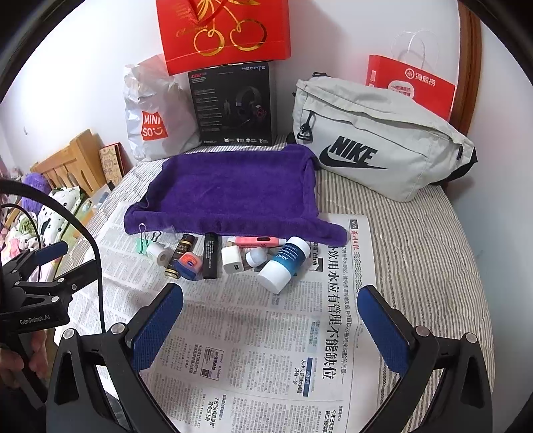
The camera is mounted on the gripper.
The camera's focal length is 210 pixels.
where is the bottle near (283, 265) relative to the camera? answer as x, y, z in cm, using x right, y down, z forward.
=> (1.6, 4.8, 25.0)
